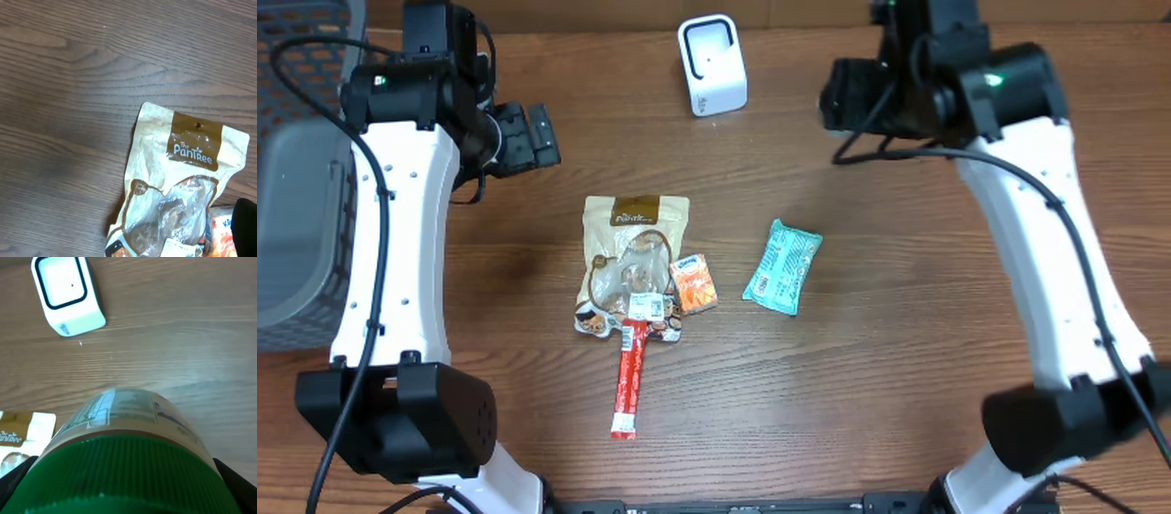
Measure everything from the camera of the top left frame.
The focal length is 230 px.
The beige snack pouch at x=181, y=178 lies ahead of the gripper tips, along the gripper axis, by 6.4 inches.
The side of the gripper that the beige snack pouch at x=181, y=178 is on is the right.
